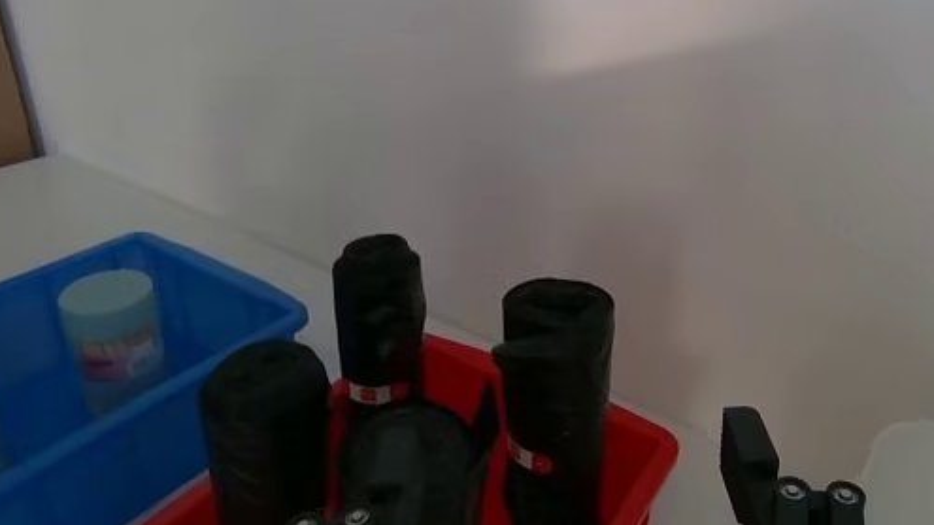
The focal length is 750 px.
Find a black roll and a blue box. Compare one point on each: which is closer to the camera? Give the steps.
Black roll: at (265, 401), depth ≈ 24.7 cm
Blue box: at (80, 473), depth ≈ 35.9 cm
Compare the depths: 24.7 < 35.9
Closer: black roll
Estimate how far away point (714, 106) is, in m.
0.411
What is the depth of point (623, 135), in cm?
44.6
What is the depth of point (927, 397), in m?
0.404
